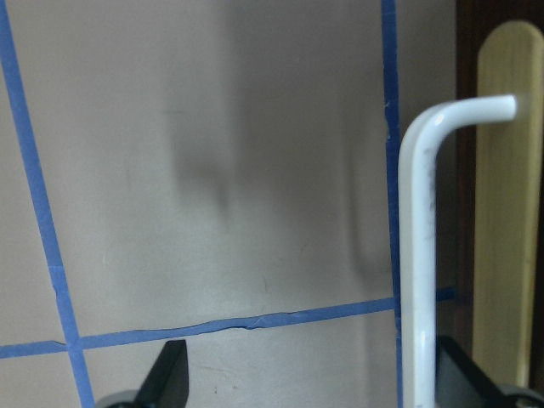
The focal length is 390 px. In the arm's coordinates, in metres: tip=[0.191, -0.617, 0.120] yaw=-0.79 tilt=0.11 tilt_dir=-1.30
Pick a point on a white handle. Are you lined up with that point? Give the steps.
White handle: at (433, 125)
Where the gripper would land: (276, 257)
Offset right in the picture ≈ 0.049 m
Offset up in the picture ≈ 0.088 m
Picture right, in the arm's axes = (cos(yaw), sin(yaw)) = (cos(-0.79), sin(-0.79)) = (0.704, -0.710)
Picture up, in the arm's axes = (-sin(yaw), cos(yaw)) = (0.710, 0.704)
Move = offset right · picture right + offset up · picture up = 0.049 · (0.704, -0.710) + 0.088 · (0.710, 0.704) = (0.097, 0.027) m
New position = tip + move = (0.191, -0.617) + (0.097, 0.027) = (0.288, -0.590) m
Distance to move = √(0.097² + 0.027²) = 0.101 m
Lined up (within 0.02 m)? 0.101 ≥ 0.02, so no
